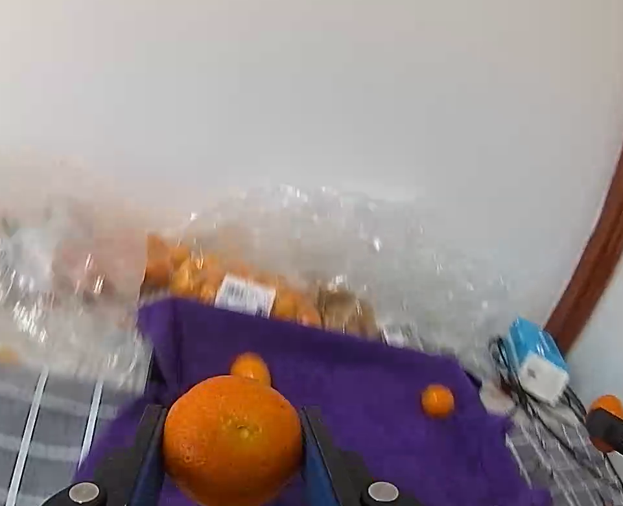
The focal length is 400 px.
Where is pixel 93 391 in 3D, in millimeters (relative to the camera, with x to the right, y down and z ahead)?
(-155, 97, 242)

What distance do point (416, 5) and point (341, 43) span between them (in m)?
0.123

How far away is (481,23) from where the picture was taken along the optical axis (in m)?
0.457

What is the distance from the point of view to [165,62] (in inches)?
15.64

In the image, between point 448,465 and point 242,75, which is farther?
point 242,75

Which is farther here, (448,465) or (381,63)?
(381,63)

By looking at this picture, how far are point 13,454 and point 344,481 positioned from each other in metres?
0.221

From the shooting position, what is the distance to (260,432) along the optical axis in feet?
0.305

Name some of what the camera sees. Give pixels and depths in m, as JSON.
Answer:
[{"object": "purple towel", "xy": [343, 384], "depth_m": 0.368}]

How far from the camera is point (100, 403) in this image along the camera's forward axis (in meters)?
0.235

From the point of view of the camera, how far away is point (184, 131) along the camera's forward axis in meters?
0.433

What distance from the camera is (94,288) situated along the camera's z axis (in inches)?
11.64

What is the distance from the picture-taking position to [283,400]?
0.350ft

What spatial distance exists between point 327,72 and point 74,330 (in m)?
0.390

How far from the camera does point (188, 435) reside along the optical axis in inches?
3.49

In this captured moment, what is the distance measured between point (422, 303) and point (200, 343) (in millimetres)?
298

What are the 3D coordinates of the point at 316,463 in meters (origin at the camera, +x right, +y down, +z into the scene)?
(0.003, 0.050, 0.087)

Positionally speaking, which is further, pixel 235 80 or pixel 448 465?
pixel 235 80
